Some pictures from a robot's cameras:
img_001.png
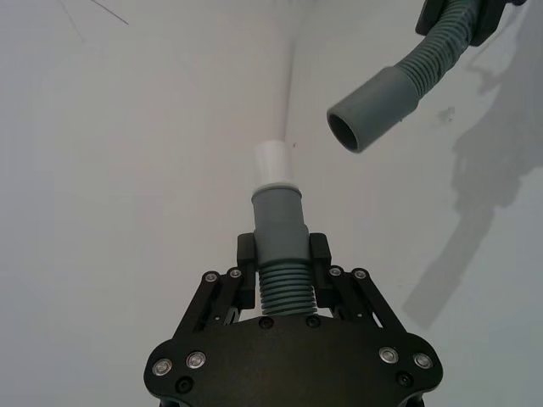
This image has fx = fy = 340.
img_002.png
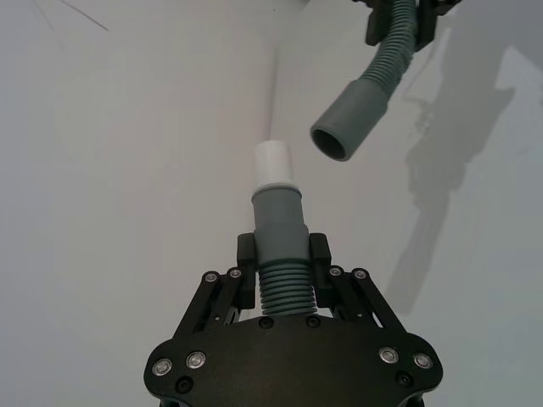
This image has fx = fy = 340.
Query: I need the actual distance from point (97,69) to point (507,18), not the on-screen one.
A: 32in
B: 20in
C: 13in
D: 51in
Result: B
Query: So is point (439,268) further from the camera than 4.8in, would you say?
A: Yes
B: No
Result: A
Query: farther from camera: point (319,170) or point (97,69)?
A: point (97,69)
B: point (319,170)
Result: A
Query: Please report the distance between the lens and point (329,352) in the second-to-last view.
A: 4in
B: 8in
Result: A
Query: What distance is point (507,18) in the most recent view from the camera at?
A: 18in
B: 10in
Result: B
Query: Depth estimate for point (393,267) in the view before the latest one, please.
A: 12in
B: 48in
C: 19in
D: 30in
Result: A
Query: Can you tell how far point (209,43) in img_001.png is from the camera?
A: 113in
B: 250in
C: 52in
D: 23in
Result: D
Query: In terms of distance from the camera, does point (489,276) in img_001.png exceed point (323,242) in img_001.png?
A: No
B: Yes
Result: B
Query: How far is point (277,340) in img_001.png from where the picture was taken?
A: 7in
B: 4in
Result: B
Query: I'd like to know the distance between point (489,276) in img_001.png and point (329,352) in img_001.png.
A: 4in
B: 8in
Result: B
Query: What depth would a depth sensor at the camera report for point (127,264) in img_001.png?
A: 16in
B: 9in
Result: A
